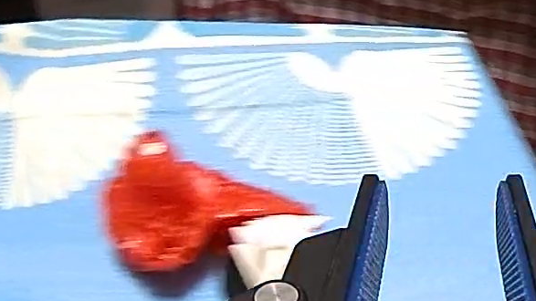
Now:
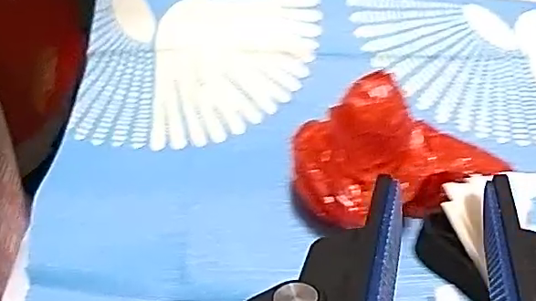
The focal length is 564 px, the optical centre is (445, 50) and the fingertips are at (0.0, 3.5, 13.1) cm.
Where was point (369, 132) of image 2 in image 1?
[145, 185]
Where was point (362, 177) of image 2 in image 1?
[146, 225]
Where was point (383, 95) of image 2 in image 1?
[154, 151]
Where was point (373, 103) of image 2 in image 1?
[146, 159]
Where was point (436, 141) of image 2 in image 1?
[224, 189]
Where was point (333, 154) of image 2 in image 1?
[123, 206]
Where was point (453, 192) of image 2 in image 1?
[242, 235]
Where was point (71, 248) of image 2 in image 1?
out of view
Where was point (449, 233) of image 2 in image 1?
[235, 273]
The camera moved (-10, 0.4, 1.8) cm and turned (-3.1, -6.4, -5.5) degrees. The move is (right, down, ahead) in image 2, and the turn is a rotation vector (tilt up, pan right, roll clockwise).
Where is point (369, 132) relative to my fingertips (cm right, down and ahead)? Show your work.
Match in image 1: (145, 185)
Lens distortion: too large to triangulate
Estimated depth: about 27.0 cm
Right of the camera = (x - centre x) * depth / focal length = (369 - 445) * 27.0 / 564 = -3.6 cm
Down from the camera = (y - centre y) * depth / focal length = (132 - 50) * 27.0 / 564 = 3.9 cm
From the fingertips = (right, down, depth) - fingertips = (-3.6, 3.9, 27.0) - (0.0, 3.5, 13.1) = (-3.6, 0.4, 13.9) cm
Is that point where the fingertips would close? no
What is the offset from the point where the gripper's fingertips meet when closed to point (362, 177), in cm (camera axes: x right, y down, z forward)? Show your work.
Match in image 1: (146, 225)
Lens distortion: too large to triangulate
Estimated depth: about 27.6 cm
Right of the camera: about -4.2 cm
Down from the camera: about 6.4 cm
From the fingertips = (right, down, depth) - fingertips = (-4.2, 6.4, 27.6) - (0.0, 3.5, 13.1) = (-4.2, 2.9, 14.5) cm
Is that point where the fingertips would close? no
